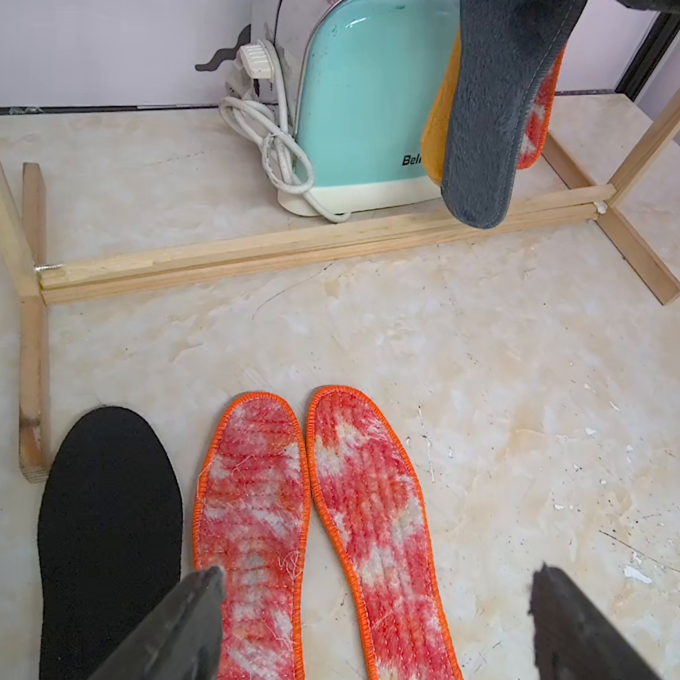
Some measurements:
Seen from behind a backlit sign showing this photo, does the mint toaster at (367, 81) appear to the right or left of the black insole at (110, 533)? left
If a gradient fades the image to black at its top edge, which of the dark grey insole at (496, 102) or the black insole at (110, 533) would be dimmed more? the dark grey insole
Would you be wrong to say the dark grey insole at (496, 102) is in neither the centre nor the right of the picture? yes
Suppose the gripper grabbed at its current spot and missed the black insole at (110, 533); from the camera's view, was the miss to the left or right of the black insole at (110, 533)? right
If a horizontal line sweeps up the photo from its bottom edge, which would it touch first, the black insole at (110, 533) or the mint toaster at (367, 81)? the black insole
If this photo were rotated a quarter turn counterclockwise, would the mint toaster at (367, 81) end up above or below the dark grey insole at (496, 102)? below
